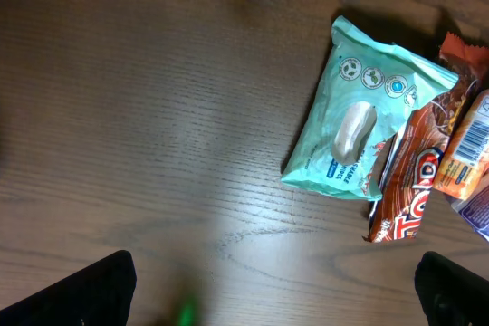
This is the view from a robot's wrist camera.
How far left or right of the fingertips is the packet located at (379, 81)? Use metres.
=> 0.065 right
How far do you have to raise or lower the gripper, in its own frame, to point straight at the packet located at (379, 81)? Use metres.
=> 0.038 up
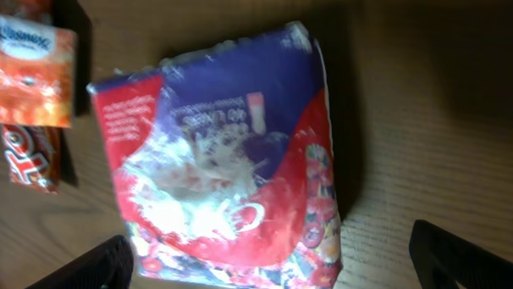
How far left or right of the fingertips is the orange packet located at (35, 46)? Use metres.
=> 0.159 left
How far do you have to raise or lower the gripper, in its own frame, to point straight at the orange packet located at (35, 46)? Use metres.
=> 0.059 up
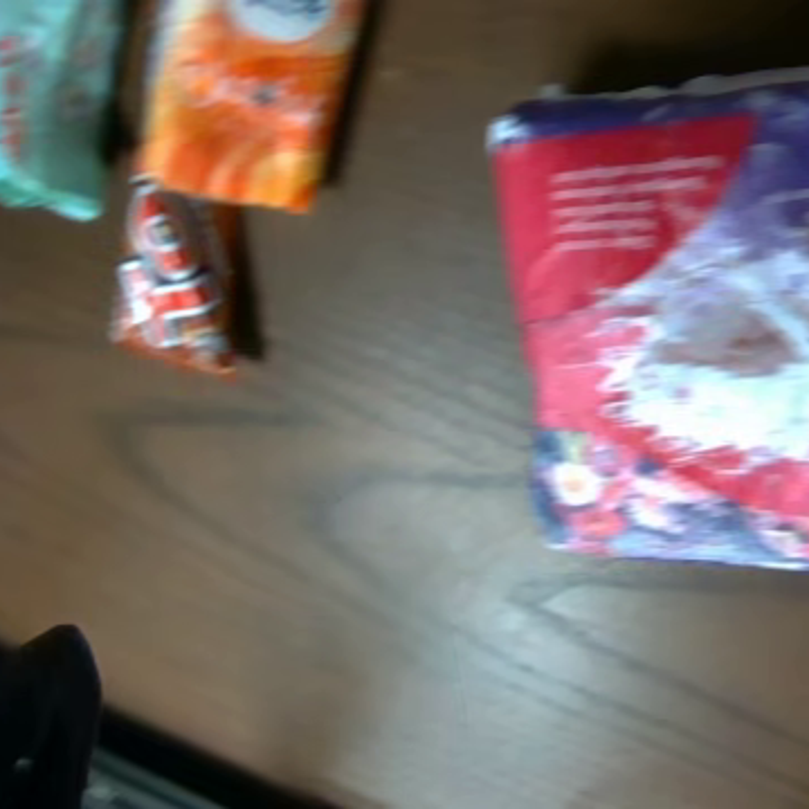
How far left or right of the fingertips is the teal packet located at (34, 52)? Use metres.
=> 0.132 left
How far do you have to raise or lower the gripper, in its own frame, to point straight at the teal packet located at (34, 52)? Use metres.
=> 0.077 up
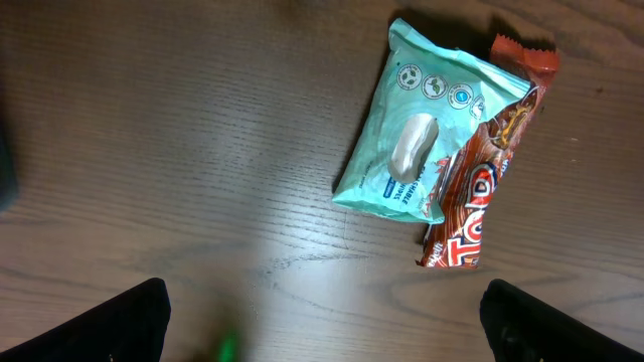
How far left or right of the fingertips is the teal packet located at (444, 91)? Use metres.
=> 0.066 right
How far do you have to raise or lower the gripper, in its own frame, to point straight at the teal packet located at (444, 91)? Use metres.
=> 0.038 up
